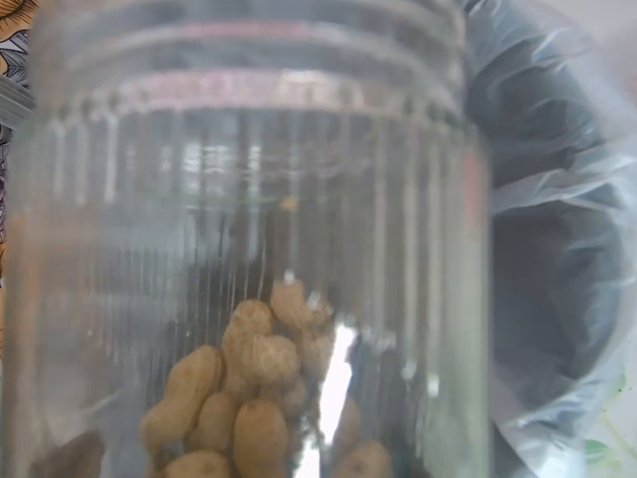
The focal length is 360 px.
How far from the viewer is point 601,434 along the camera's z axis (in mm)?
361

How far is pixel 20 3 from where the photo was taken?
32.5 cm

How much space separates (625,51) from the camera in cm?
40.0

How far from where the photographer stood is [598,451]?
0.359 metres

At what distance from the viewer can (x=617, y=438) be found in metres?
0.359
